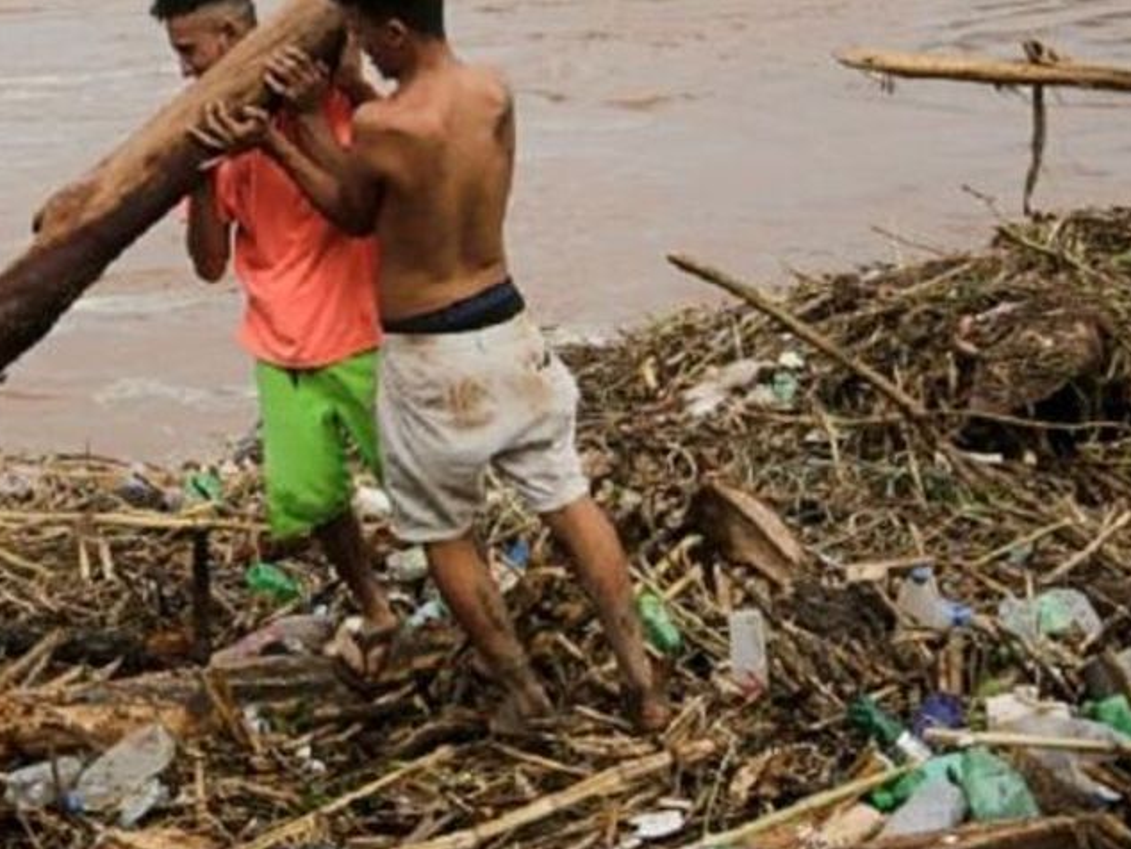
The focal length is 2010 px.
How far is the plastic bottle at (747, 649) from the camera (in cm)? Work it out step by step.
Edges: (748, 606), (747, 693)
Real size: about 16.2 cm
Size in the image = sqrt((748 - 747)^2 + (693 - 606)^2) = 87 px
Distance from the camera = focal length * real size / size in the image = 2010 * 16.2 / 87 = 374.3 cm
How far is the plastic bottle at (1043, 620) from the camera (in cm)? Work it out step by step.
Edges: (997, 611), (1101, 619)
Real size: about 20.6 cm
Size in the image = sqrt((1101 - 997)^2 + (619 - 611)^2) = 104 px
Distance from the camera = focal length * real size / size in the image = 2010 * 20.6 / 104 = 398.1 cm
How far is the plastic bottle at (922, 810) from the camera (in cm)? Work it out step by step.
Edges: (884, 820), (966, 808)
Real size: about 12.9 cm
Size in the image = sqrt((966 - 884)^2 + (820 - 808)^2) = 83 px
Distance from the camera = focal length * real size / size in the image = 2010 * 12.9 / 83 = 312.4 cm
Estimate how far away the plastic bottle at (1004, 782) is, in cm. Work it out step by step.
Edges: (963, 791), (1034, 792)
Real size: about 11.1 cm
Size in the image = sqrt((1034 - 963)^2 + (792 - 791)^2) = 71 px
Distance from the camera = focal length * real size / size in the image = 2010 * 11.1 / 71 = 314.2 cm
